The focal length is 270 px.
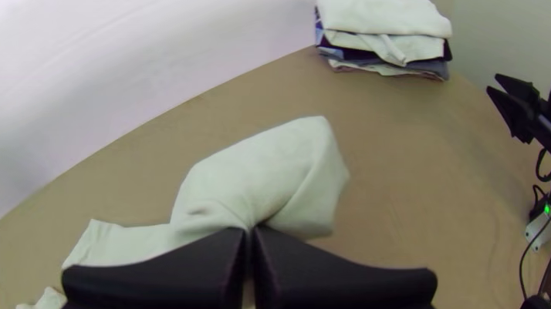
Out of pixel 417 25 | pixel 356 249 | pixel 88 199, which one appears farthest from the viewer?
pixel 417 25

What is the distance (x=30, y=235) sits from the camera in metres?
0.335

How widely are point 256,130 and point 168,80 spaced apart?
0.252m

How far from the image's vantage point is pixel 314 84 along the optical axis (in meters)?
0.548

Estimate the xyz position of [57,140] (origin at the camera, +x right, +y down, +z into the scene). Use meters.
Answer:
(-0.470, -0.034, 0.436)

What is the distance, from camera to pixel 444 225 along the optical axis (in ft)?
1.114

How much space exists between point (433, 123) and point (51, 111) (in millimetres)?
774

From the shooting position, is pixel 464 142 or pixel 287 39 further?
pixel 287 39

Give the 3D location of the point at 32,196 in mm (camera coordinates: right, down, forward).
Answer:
(-525, 89, 392)

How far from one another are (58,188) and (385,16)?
2.514ft

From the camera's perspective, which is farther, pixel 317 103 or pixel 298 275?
pixel 317 103

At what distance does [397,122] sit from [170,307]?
20.07 inches

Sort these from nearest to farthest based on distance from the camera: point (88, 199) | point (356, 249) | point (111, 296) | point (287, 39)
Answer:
point (111, 296)
point (356, 249)
point (88, 199)
point (287, 39)

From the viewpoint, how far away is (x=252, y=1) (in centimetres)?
55.5

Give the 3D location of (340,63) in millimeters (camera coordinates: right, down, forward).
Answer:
(147, -201, 555)

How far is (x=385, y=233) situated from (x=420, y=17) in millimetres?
451

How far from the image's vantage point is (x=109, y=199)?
38.9 cm

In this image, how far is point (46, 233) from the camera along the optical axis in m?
0.341

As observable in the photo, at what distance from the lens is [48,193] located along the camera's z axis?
0.396 meters

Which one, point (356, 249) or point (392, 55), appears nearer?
point (356, 249)

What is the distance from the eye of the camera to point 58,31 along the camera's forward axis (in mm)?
320

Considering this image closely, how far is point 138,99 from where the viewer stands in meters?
0.525

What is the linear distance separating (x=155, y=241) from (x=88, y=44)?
384 millimetres
